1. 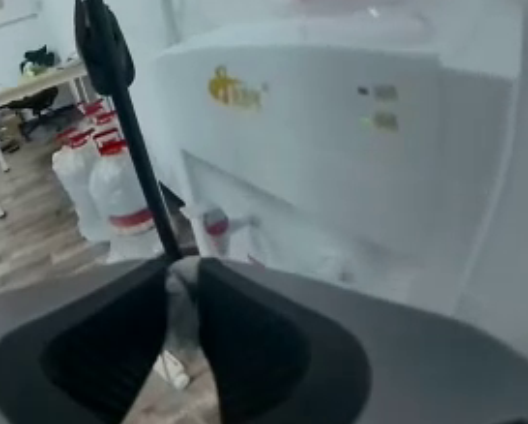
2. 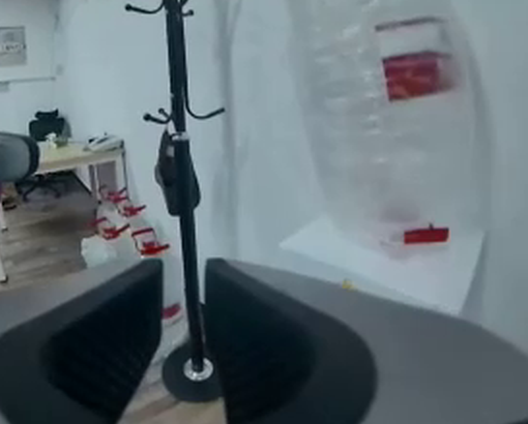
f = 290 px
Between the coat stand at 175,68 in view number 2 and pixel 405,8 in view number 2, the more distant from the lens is the coat stand at 175,68 in view number 2.
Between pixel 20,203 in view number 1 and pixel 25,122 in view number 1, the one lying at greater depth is pixel 25,122 in view number 1.
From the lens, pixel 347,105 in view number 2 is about 0.44 m away.
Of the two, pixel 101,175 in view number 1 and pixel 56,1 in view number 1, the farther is pixel 56,1 in view number 1.
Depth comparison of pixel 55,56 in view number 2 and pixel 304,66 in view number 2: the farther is pixel 55,56 in view number 2.
